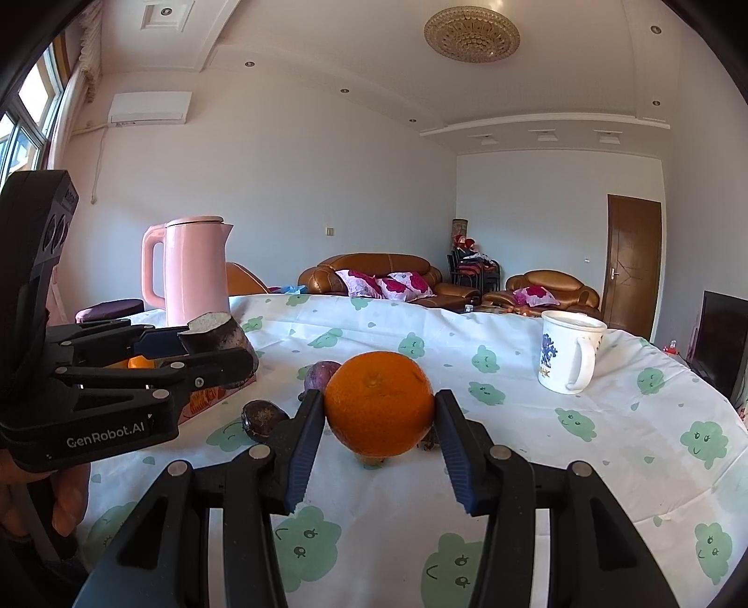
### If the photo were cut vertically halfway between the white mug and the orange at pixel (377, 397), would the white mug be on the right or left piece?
Right

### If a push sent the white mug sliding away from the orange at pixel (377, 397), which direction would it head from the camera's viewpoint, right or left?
Right

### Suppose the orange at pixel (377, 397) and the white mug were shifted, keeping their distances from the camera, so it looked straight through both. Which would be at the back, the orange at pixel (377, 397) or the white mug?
The white mug

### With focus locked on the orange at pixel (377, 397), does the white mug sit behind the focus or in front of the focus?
Behind the focus

